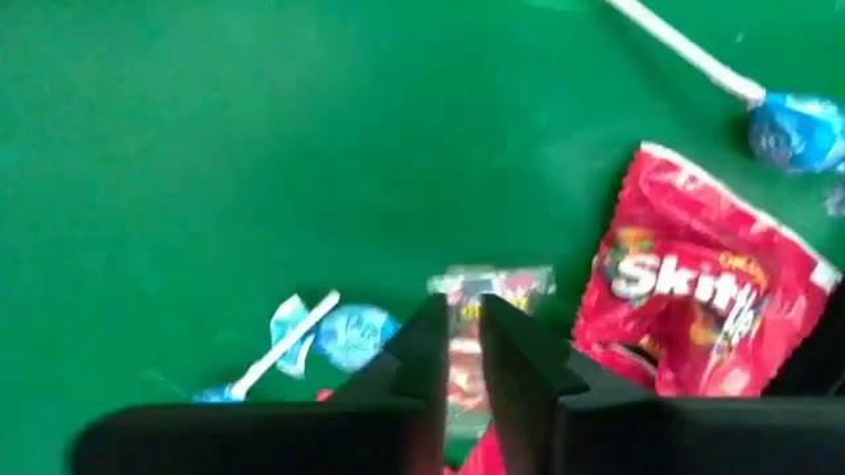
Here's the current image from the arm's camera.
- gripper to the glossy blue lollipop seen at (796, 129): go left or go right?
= right
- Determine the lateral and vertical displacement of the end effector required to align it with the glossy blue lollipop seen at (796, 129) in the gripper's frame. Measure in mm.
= 85 to the right, then 44 up
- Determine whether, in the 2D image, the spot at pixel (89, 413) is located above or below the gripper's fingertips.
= below
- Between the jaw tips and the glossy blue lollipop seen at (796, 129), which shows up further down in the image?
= the jaw tips
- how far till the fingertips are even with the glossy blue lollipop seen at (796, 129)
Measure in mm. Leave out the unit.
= 18
